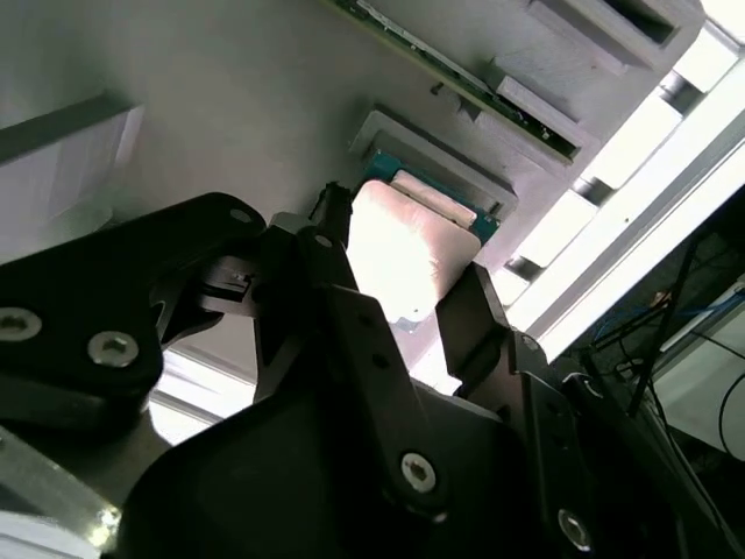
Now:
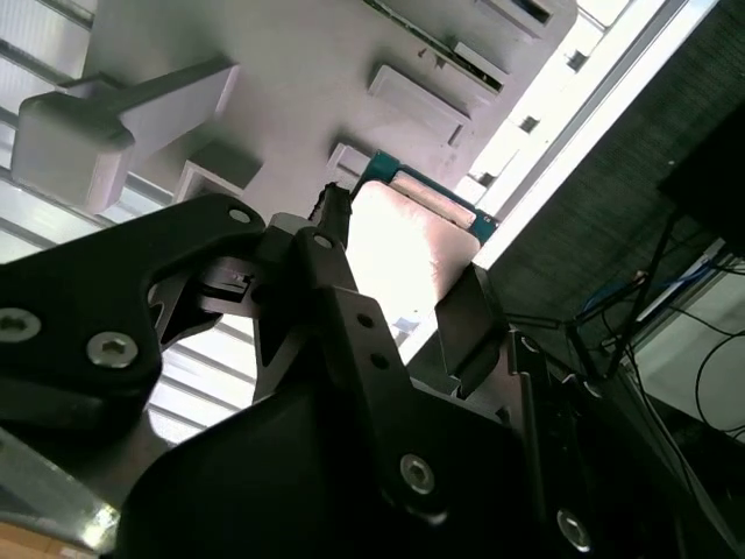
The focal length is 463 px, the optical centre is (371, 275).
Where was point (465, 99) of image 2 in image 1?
[504, 160]
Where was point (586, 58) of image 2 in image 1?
[701, 96]
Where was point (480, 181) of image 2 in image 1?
[520, 272]
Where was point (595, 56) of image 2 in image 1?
[716, 94]
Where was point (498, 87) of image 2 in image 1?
[570, 152]
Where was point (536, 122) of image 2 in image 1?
[611, 192]
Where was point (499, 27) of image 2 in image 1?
[568, 46]
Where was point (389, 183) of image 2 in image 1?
moved
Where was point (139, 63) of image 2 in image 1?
out of view
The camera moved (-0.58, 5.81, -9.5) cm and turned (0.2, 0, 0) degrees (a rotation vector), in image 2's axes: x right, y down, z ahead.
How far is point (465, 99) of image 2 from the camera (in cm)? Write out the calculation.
Match in image 1: (504, 160)
Lens distortion: small
Corrected for the turn = (504, 160) rotated by (-0.2, 0, 0) degrees = (504, 162)
Disparity in y = 162 - 99 = 63 px
Pixels from centre = 162 - 275 = -113 px
Depth = (focal length × move down - pixels from centre × move ahead) / disparity = (463 × 5.81 - (-113) × (-9.5)) / 63 = (2690.03 - 1073.5) / 63 = 1616.53 / 63 = 25.7 cm
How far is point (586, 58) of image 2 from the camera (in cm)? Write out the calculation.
Match in image 1: (701, 96)
Lens distortion: small
Corrected for the turn = (701, 96) rotated by (-0.2, 0, 0) degrees = (701, 98)
Disparity in x = 701 - 586 = 115 px
Pixels from centre = 701 - 371 = 330 px
Depth = (focal length × move right - pixels from centre × move ahead) / disparity = (463 × (-0.58) - 330 × (-9.5)) / 115 = (-268.54 - (-3135)) / 115 = 2866.46 / 115 = 24.9 cm
